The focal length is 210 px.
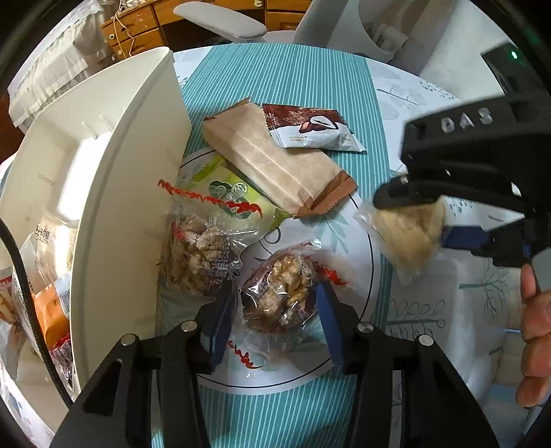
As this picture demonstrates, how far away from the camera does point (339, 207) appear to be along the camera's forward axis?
157 millimetres

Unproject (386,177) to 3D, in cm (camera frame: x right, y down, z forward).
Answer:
(9.8, -4.9, 16.4)

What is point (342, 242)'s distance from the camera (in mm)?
150

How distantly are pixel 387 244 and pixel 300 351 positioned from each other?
0.308 ft

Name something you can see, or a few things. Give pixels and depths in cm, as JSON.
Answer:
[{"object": "green packet", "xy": [234, 192], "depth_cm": 14.2}, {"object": "long brown paper packet", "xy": [275, 161], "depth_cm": 14.3}, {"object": "maroon-and-white packet", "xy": [310, 127], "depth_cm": 15.0}, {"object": "teal striped runner", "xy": [289, 75], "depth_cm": 19.5}, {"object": "white storage bin", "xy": [114, 192], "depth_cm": 8.2}, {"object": "white plate", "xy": [362, 261], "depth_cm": 14.7}]

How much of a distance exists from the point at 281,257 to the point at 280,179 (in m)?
0.053

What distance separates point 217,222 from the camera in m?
0.124

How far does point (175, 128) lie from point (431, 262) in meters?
0.238

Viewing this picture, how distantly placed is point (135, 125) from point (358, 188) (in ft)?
0.538

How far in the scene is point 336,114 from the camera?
0.162 metres

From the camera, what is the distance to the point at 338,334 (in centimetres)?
7.6

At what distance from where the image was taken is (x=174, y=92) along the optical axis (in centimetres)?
11.8

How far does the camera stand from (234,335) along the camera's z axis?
0.444 ft

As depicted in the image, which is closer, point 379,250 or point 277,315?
point 277,315

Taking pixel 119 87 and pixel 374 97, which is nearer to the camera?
pixel 119 87

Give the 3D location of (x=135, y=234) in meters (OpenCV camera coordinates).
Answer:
(-0.082, 0.000, 0.106)

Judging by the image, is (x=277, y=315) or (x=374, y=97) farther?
(x=374, y=97)

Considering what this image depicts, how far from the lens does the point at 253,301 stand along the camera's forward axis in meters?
0.118
